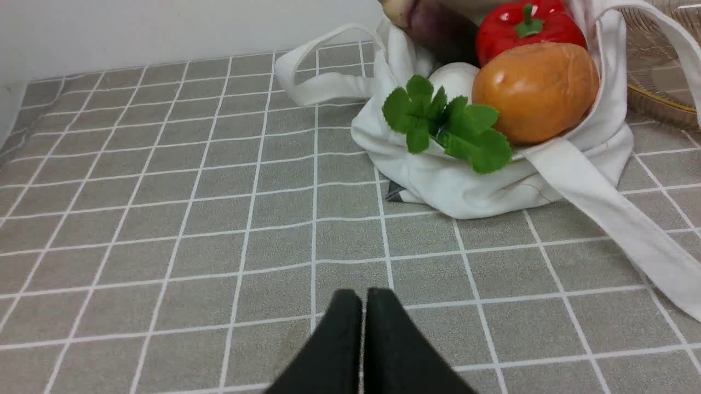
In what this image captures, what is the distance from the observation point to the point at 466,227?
32.2cm

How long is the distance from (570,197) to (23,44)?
54.5 centimetres

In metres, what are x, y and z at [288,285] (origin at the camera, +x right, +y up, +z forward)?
(-0.039, -0.050, 0.299)

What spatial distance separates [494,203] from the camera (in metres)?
0.311

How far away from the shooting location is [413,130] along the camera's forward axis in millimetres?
288

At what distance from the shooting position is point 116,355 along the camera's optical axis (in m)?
0.272

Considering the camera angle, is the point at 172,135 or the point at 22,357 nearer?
the point at 22,357

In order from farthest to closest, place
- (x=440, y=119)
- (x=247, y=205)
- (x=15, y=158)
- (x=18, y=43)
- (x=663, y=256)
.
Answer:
(x=18, y=43) > (x=15, y=158) > (x=247, y=205) > (x=440, y=119) > (x=663, y=256)

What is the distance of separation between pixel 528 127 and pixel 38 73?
512 millimetres

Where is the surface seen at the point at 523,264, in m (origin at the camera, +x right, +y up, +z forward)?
(0.102, -0.037, 0.298)

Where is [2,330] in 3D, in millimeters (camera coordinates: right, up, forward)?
(-205, -74, 289)

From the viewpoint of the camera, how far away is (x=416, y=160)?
32.2 cm

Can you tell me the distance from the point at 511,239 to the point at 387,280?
0.277ft

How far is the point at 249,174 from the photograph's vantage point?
38.2cm

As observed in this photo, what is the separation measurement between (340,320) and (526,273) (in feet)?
0.730

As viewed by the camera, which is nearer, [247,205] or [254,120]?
[247,205]

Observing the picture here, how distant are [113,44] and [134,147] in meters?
0.169

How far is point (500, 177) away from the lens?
1.002 ft

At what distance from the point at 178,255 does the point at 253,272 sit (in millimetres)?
55

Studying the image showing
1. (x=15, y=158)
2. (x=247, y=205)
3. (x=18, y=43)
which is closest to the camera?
(x=247, y=205)

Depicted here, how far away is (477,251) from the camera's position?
0.308 metres

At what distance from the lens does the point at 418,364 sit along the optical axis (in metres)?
0.082

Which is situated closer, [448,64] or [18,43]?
[448,64]
